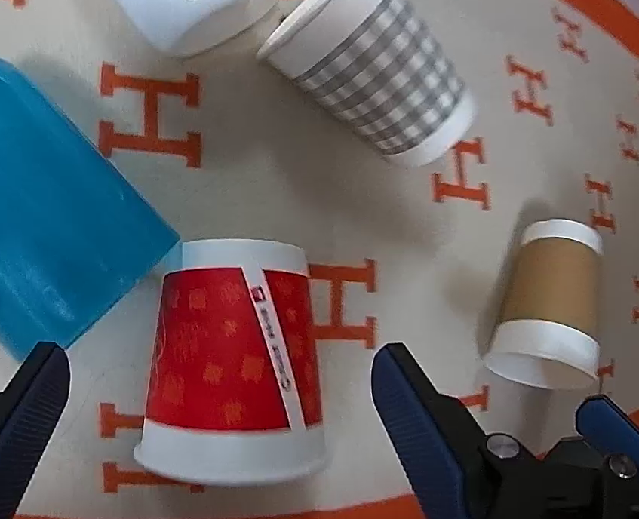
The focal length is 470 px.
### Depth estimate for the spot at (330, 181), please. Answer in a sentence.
I'd say 21.7cm.

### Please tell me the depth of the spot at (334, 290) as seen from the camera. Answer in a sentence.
The depth is 21.5cm.

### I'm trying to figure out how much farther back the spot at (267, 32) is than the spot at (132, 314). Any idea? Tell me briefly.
Around 3.1cm deeper.

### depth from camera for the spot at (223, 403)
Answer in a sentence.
I'd estimate 13.1cm.

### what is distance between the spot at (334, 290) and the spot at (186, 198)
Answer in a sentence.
They're about 7.9cm apart.

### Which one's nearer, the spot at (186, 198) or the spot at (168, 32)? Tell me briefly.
The spot at (168, 32), I think.

